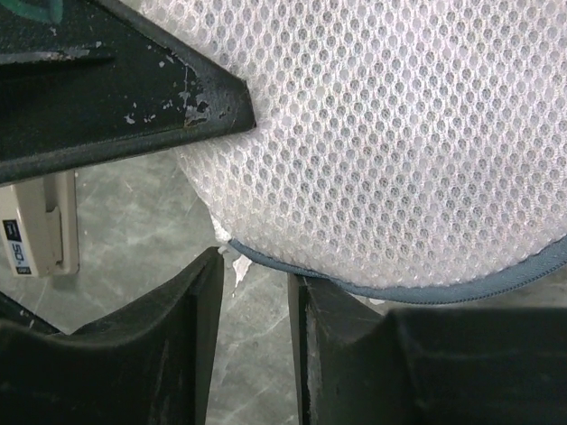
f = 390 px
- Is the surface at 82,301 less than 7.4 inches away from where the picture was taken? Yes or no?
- No
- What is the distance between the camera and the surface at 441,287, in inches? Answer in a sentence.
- Along the camera's viewing axis, the surface at 441,287 is 4.5 inches out.
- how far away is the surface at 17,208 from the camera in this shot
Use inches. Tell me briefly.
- The surface at 17,208 is at a depth of 9.9 inches.
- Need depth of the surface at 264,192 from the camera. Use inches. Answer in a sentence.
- Seen from the camera, the surface at 264,192 lies at a depth of 4.3 inches.
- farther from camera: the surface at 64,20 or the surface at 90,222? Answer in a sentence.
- Of the pair the surface at 64,20 and the surface at 90,222, the one farther out is the surface at 90,222.
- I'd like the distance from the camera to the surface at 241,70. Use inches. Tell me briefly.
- The depth of the surface at 241,70 is 4.0 inches.
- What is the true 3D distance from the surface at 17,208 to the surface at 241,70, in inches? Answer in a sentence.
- The distance of the surface at 17,208 from the surface at 241,70 is about 8.9 inches.
